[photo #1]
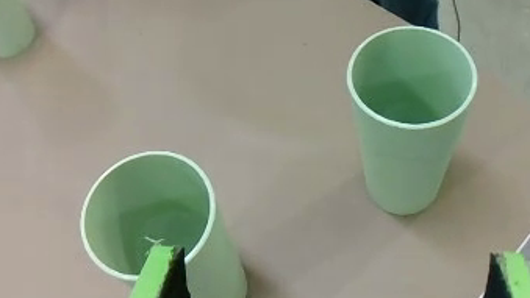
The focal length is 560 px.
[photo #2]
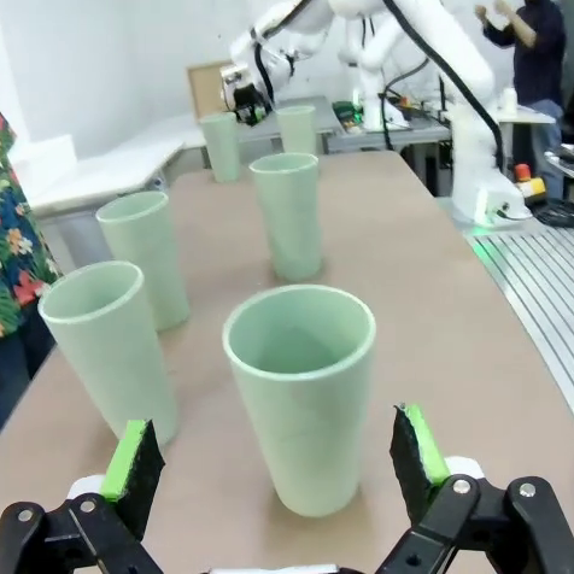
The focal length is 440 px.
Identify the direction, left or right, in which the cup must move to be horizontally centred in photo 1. left
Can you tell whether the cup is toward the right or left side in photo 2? left
